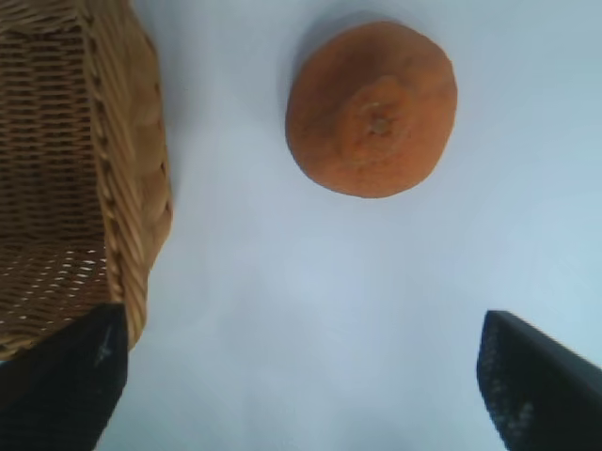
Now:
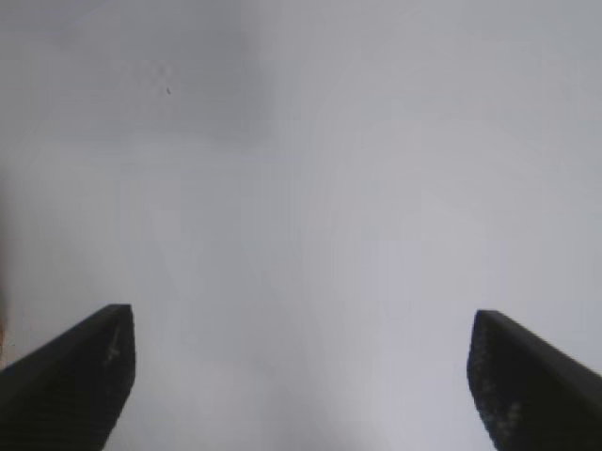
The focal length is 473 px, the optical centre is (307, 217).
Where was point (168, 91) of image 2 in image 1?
out of view
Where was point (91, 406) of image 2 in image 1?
on the gripper
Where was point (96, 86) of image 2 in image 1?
out of view
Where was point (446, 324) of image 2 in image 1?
out of view
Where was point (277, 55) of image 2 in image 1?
out of view
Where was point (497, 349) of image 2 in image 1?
on the gripper
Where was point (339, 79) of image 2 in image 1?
out of view
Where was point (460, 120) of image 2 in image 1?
out of view
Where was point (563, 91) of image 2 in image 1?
out of view
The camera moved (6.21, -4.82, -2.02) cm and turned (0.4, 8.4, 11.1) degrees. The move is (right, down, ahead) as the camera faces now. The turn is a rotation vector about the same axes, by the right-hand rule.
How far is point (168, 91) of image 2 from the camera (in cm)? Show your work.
Match in image 1: out of view, so can't triangulate
Depth ≈ 24.8 cm
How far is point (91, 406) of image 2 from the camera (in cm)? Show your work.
Match in image 1: it moves with the camera, so can't triangulate
Depth ≈ 9.7 cm
